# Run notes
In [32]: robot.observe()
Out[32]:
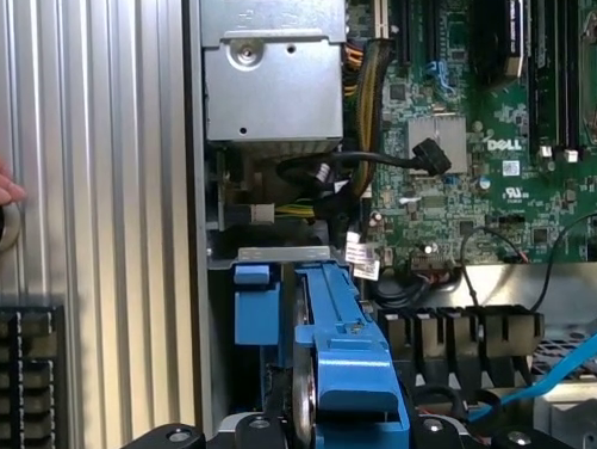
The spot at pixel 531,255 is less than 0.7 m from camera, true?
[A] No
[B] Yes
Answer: B
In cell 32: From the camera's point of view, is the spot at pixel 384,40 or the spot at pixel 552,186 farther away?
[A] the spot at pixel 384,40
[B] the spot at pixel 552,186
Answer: B
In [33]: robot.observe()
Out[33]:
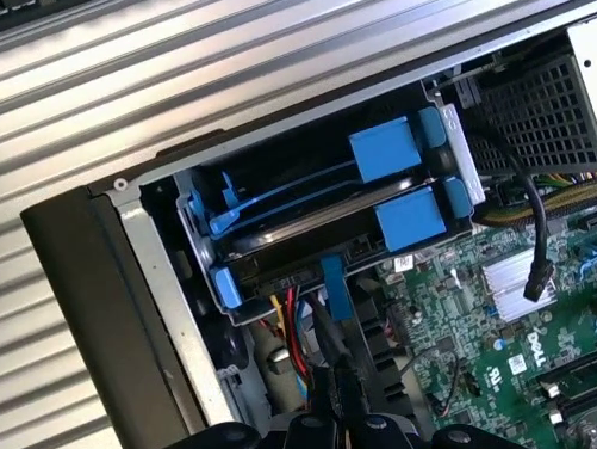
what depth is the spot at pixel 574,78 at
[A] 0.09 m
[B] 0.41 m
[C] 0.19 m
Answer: C
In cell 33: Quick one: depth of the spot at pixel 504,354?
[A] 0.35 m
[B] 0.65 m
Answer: A
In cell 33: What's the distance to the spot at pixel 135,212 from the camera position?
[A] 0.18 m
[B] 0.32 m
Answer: A
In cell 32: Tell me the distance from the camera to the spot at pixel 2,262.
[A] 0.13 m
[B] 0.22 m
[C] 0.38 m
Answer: C
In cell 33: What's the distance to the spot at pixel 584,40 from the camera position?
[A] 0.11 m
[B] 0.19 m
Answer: B
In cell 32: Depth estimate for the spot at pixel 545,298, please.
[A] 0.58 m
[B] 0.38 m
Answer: B
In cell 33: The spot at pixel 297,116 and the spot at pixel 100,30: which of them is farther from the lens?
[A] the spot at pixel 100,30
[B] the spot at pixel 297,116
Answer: A
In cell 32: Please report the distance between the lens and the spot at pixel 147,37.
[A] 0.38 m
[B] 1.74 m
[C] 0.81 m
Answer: A
